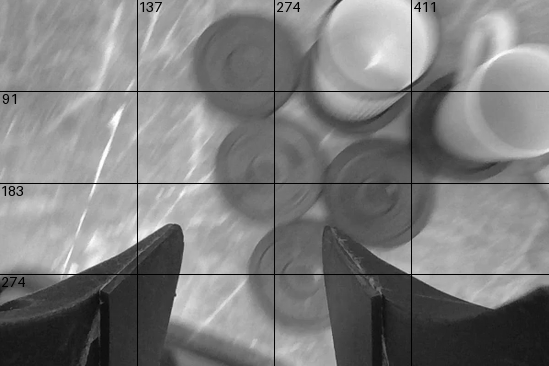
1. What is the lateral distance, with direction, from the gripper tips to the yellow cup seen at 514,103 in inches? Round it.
right 8 inches
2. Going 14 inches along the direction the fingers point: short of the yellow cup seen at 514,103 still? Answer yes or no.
no
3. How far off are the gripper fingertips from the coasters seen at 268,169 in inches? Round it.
10 inches
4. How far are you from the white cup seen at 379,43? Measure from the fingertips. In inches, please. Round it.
9 inches
